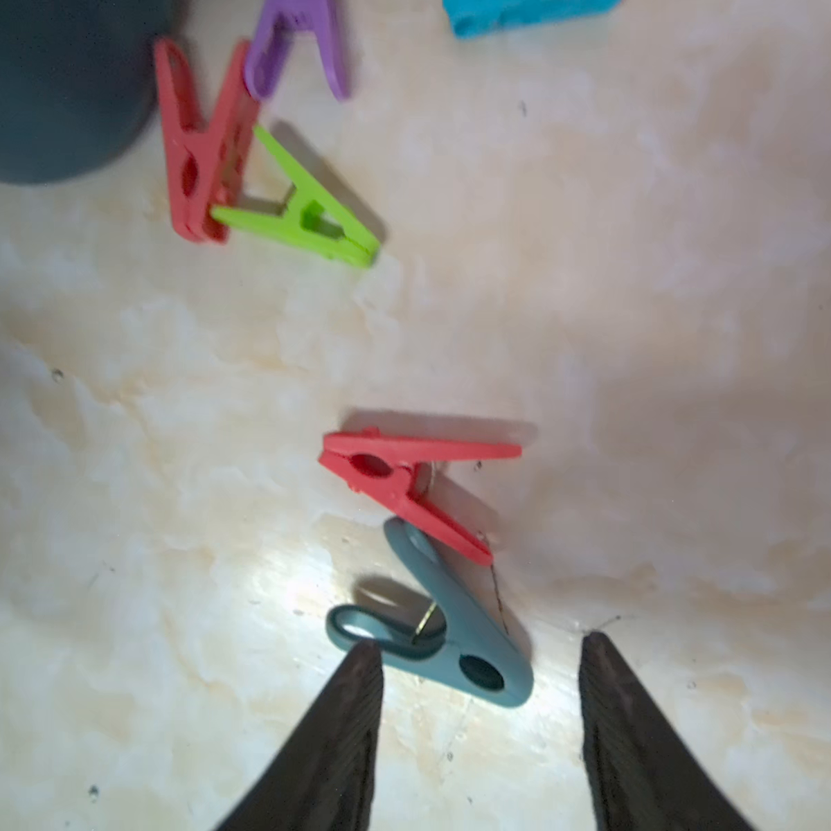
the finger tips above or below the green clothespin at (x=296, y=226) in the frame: Below
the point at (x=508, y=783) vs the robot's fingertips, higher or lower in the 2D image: Lower
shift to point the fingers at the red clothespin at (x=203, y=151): 3.3 inches to the left, 3.5 inches up
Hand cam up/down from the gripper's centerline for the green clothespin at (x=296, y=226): Up
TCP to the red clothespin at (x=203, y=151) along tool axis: 3.5 inches
